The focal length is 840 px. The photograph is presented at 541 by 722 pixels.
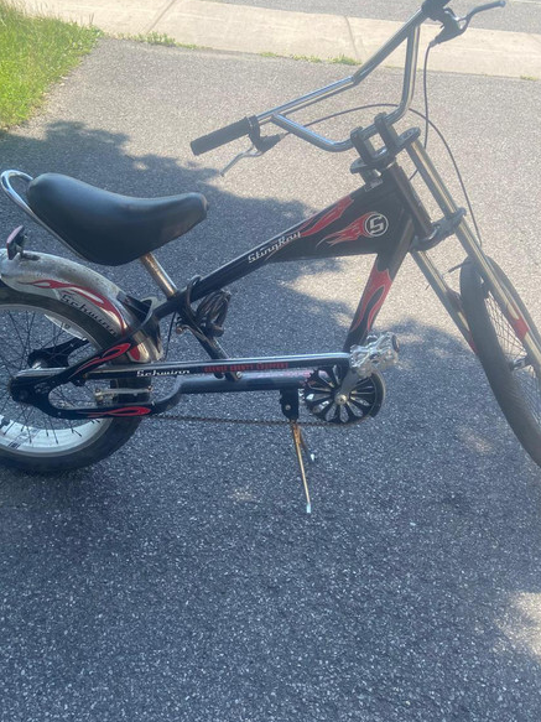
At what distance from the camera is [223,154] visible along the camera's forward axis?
20.0ft

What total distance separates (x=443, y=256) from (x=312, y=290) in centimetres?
102

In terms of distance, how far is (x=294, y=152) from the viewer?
6349mm

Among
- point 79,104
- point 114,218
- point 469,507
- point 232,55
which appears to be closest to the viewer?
point 114,218

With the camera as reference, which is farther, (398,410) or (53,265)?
(398,410)

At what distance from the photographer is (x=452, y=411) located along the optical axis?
365cm

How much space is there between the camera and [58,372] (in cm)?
285

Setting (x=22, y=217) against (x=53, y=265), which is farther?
(x=22, y=217)

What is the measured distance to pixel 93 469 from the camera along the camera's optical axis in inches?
124

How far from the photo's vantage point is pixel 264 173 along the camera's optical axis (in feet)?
19.5

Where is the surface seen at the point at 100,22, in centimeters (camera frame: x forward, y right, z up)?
(855, -171, 339)

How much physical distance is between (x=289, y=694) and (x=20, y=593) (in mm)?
903

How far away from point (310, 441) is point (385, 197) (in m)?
1.08

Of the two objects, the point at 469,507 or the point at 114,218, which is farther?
the point at 469,507

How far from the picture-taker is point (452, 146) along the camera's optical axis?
6.46 metres

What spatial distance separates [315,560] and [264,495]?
0.36 meters

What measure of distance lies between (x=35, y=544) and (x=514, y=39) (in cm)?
842

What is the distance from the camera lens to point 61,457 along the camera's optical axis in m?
3.03

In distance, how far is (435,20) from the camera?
2626mm

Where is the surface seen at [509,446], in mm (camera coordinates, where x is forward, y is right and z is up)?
(3484, 987, -354)

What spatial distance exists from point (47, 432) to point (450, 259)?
9.28 ft

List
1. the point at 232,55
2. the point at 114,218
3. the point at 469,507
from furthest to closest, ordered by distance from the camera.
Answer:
the point at 232,55
the point at 469,507
the point at 114,218

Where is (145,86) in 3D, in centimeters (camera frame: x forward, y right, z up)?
(716, -106, 231)
